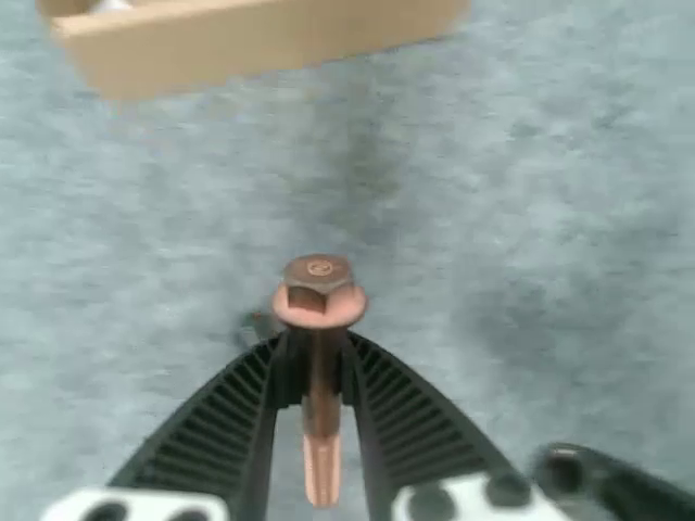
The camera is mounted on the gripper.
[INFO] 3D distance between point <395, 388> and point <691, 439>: 28.7 cm
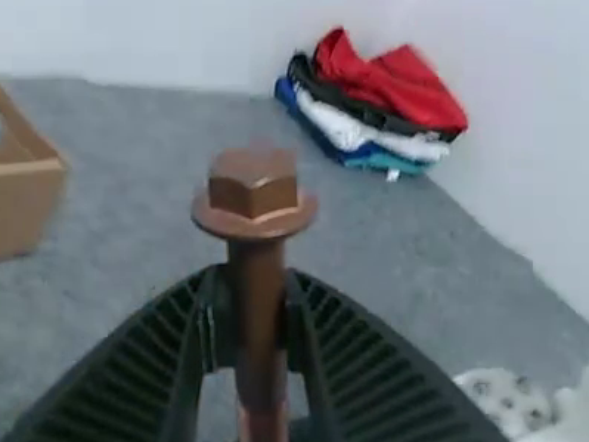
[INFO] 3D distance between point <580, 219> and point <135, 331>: 65.3 cm
